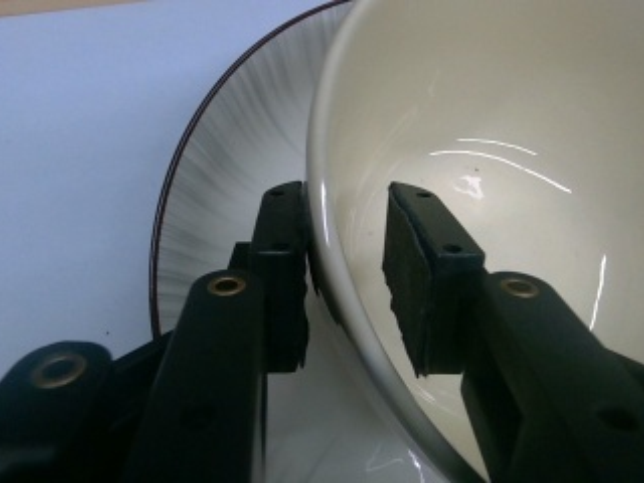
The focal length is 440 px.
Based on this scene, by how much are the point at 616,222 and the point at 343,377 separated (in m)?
0.10

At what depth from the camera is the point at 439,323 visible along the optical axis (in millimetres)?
76

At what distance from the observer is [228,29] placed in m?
0.16

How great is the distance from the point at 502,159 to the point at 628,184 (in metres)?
0.04

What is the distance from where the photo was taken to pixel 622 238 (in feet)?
0.45

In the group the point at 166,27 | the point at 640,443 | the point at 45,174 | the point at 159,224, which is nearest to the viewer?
the point at 640,443

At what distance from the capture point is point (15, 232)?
0.12 m

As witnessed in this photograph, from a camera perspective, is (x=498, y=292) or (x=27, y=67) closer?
(x=498, y=292)

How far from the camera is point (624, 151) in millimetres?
128

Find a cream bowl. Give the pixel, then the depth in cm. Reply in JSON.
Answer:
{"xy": [544, 151], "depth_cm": 14.3}

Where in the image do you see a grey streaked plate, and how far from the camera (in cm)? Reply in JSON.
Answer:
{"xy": [210, 182], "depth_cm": 11.3}

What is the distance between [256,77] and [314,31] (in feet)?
0.08

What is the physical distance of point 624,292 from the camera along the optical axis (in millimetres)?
137

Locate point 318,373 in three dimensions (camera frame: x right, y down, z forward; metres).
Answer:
(-0.001, 0.036, 0.120)

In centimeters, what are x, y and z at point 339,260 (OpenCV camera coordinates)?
(0.3, 0.3, 7.2)

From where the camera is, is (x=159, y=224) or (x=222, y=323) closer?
(x=222, y=323)

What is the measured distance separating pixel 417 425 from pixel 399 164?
0.303 ft

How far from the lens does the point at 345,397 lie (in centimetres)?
12.0

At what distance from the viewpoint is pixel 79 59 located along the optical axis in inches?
5.54
